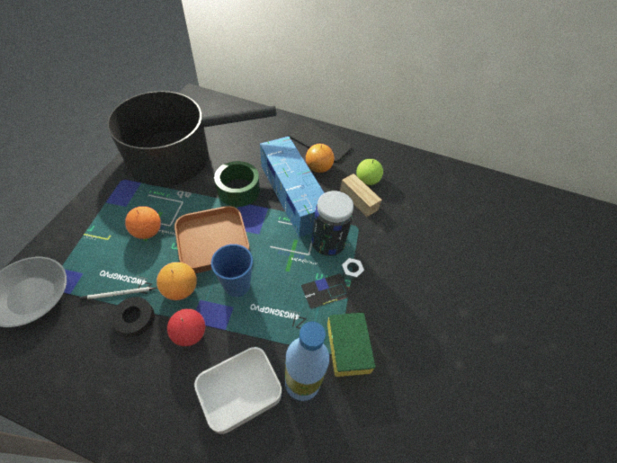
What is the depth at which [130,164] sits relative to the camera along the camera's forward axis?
0.802m

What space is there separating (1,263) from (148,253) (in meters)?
1.124

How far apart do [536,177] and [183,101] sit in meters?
0.931

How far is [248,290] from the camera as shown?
0.696 meters

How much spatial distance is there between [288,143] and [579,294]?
27.10 inches

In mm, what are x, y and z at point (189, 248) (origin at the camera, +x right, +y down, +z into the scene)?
(-247, 36, 740)

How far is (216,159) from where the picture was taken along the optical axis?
90.2 cm

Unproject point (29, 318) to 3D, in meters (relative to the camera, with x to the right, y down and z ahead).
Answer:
(-0.491, 0.154, 0.619)

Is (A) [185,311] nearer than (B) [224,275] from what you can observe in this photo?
Yes

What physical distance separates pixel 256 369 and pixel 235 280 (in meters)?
0.156

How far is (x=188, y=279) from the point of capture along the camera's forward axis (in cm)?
64.3

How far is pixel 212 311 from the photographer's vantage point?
0.666m

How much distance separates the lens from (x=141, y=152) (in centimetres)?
75.1

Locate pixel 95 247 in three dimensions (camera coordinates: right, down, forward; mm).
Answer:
(-436, 34, 730)

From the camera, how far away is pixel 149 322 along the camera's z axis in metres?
0.633

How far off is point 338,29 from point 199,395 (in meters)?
0.841

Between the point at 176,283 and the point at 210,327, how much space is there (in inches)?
3.95

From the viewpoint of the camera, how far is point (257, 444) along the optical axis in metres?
0.545

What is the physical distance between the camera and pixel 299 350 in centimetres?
44.7
